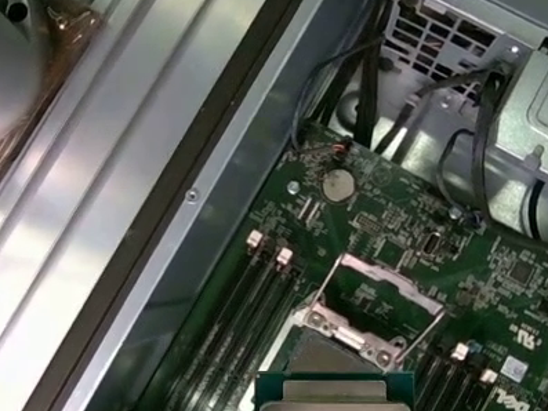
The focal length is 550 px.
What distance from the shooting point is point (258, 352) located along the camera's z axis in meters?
0.329

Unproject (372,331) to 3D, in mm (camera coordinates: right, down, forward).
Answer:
(59, 76, 327)

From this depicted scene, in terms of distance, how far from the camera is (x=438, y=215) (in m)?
0.334

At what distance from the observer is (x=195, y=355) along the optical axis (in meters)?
0.331

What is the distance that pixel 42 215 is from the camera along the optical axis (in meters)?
0.373

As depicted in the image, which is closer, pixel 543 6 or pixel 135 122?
pixel 543 6

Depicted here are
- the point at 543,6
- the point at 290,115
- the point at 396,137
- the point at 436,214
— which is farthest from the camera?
the point at 396,137

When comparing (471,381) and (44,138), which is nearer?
(471,381)

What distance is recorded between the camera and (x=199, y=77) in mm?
377

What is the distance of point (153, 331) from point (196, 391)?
0.069m

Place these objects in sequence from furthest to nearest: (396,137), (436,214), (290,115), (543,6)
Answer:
(396,137) > (436,214) > (290,115) > (543,6)

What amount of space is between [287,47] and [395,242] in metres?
0.171

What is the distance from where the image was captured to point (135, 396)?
330 mm

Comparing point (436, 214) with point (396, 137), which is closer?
point (436, 214)

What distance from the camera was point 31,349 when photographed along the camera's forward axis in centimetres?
36.2

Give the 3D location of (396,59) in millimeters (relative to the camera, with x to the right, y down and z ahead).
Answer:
(80, -94, 353)

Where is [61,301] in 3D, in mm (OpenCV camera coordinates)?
(-141, 64, 365)

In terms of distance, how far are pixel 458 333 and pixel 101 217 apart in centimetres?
24.2

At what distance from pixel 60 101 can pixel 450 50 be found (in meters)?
0.259

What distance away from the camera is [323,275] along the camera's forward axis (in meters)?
0.334

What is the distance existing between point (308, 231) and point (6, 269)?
8.08 inches

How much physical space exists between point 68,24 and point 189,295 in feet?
0.679

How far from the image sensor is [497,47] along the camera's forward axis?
0.915 ft
